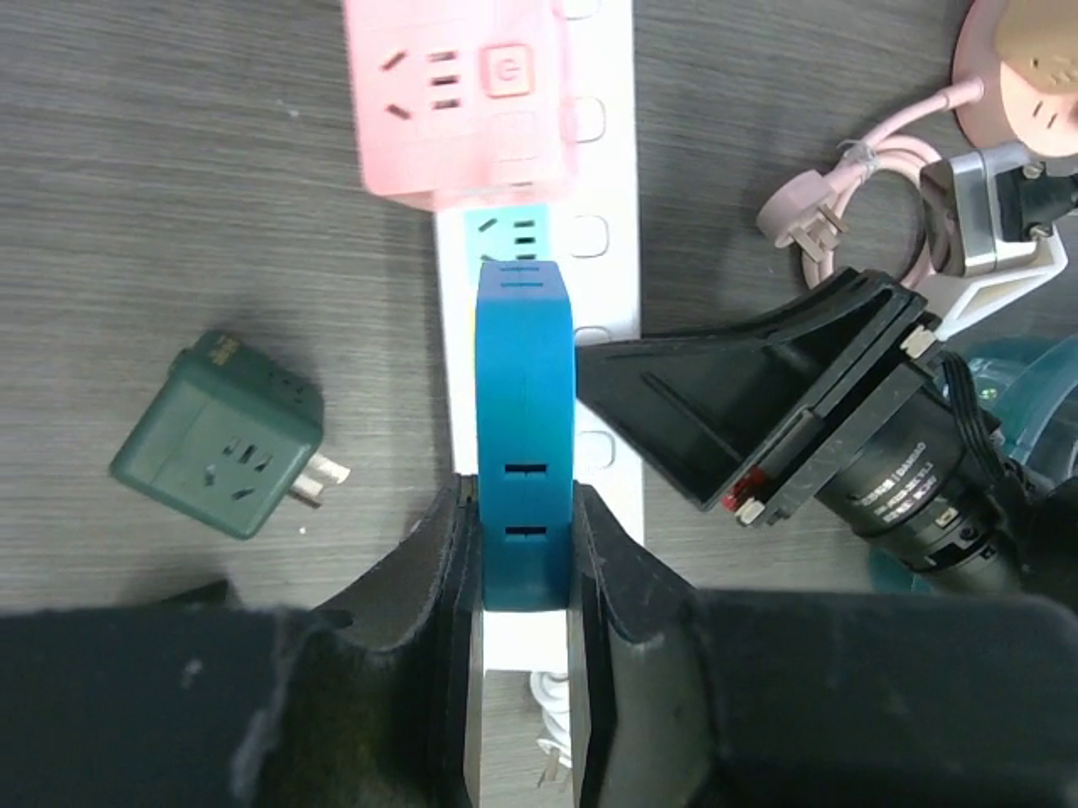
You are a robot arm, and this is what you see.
- Would a ruler show the green adapter @ (226, 441) as wider than 6 cm?
- Yes.
- the depth at the white power strip? Tell me briefly.
- It's roughly 24.8 cm from the lens.
- From where the camera stands, is the green adapter @ (226, 441) or the pink adapter @ (462, 100) closer? Tell me briefly.
- That would be the pink adapter.
